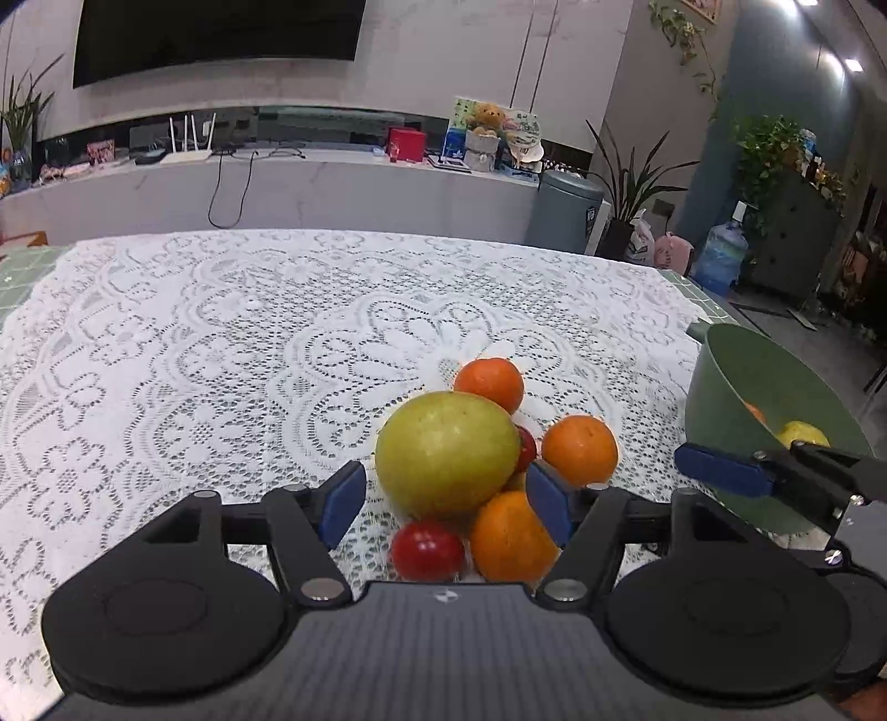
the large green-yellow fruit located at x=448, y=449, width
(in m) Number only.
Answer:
0.068
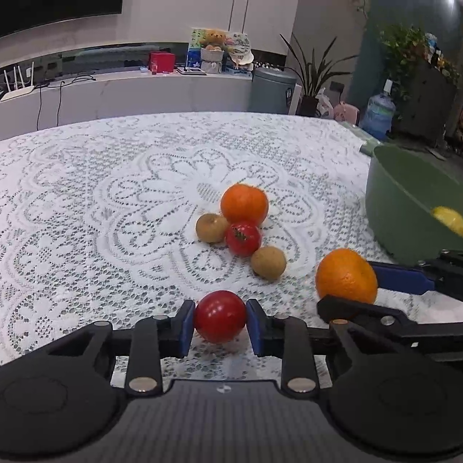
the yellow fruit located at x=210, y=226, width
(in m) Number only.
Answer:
0.026
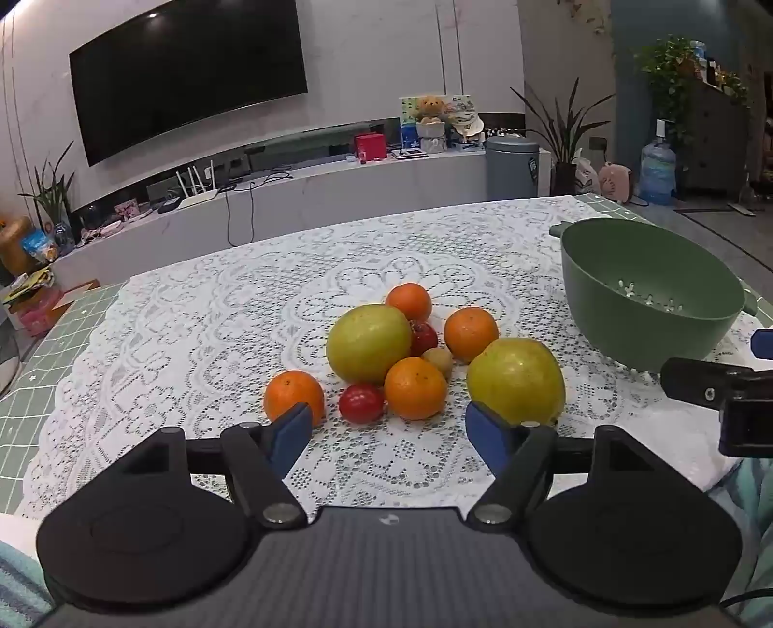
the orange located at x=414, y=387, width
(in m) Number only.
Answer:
0.044
